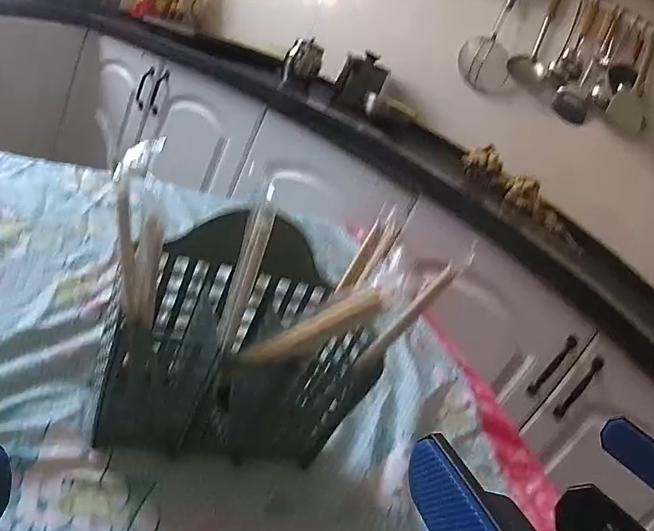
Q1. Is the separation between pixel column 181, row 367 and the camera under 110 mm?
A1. no

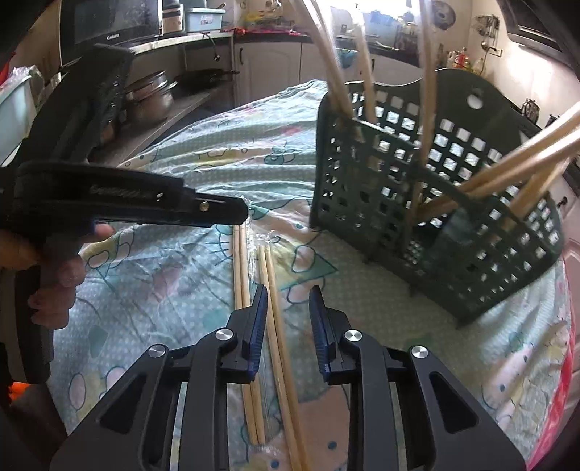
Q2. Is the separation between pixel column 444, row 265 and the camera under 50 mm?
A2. no

